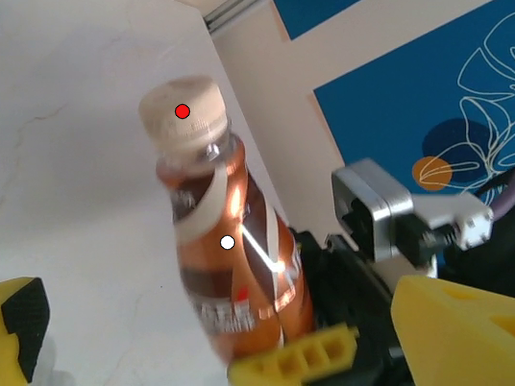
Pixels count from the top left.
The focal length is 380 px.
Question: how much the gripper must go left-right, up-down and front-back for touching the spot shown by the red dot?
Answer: The hand-frame displacement from the fingertips to the spot shown by the red dot is 1.3 cm to the left, 2.8 cm up and 5.8 cm forward.

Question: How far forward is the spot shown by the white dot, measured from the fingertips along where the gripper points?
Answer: Moving straight along its axis, the tool tip reaches the level of the spot shown by the white dot after 5.5 cm.

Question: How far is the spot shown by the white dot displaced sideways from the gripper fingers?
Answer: The left/right gap between the gripper fingers and the spot shown by the white dot measures 0.4 cm to the right.

